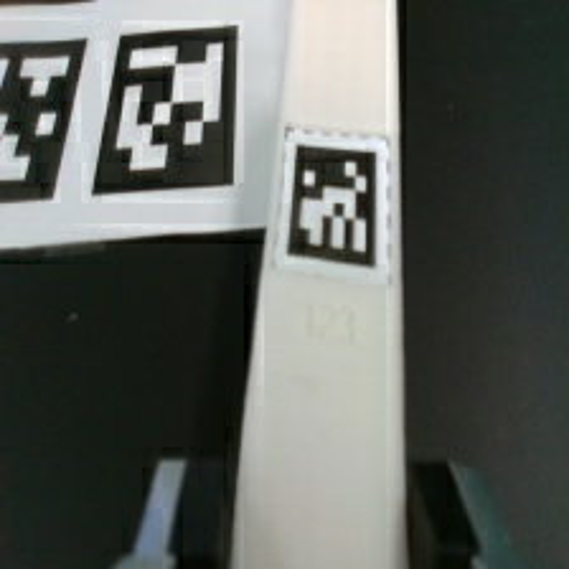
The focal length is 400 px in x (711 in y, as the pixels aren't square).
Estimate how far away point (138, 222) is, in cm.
13.3
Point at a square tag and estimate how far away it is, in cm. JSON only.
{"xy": [171, 115], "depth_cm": 14.8}
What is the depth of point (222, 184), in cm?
13.7
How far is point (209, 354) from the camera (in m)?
0.12
